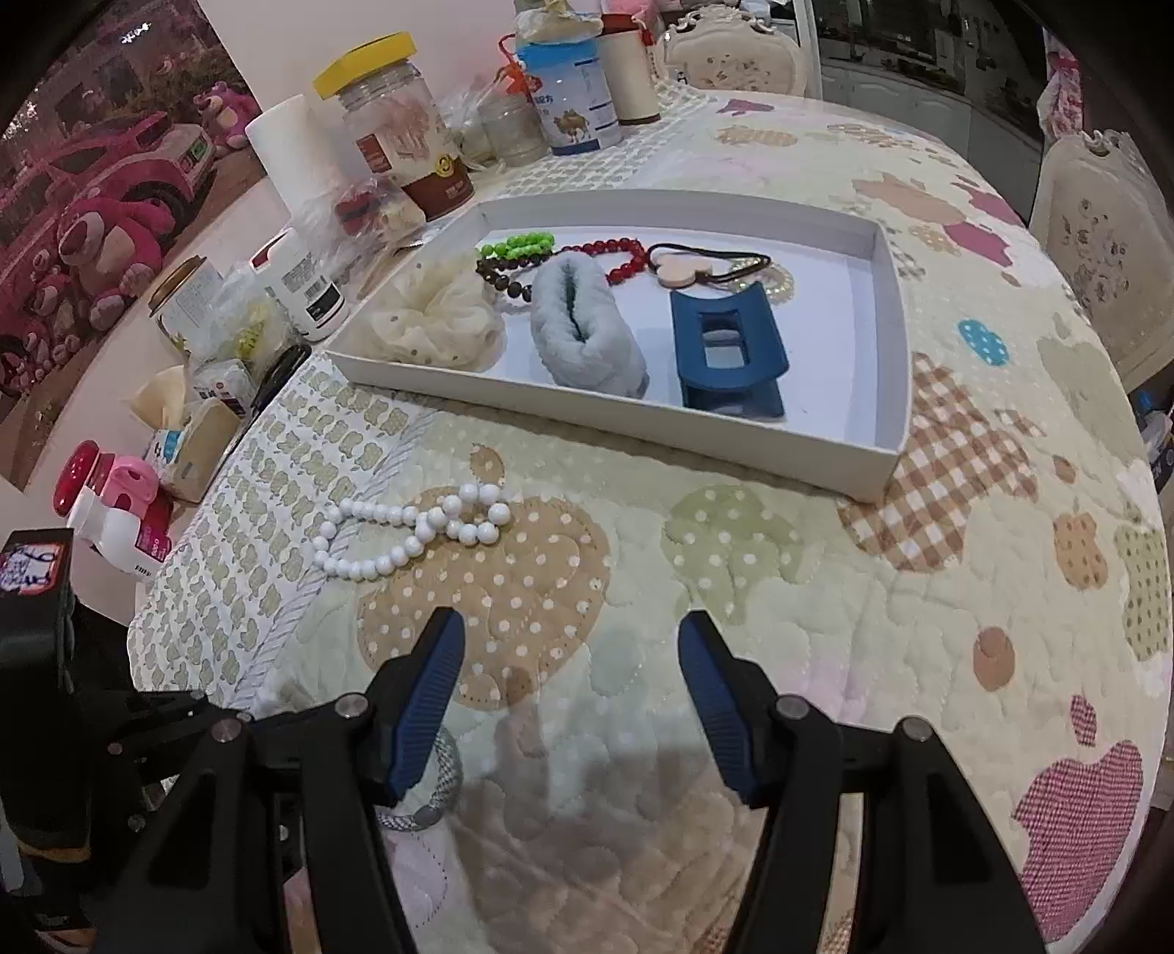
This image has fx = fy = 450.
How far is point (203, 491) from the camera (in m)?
0.298
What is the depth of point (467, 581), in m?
0.188
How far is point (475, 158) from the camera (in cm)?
50.1
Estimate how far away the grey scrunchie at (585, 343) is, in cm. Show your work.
Real size ~ 4.1 cm
Edges: (538, 354), (621, 315)
Apparent size = sqrt((621 - 538)**2 + (354 - 315)**2) = 92 px
Depth = focal length * real size / apparent size = 450 * 4.1 / 92 = 20.1 cm
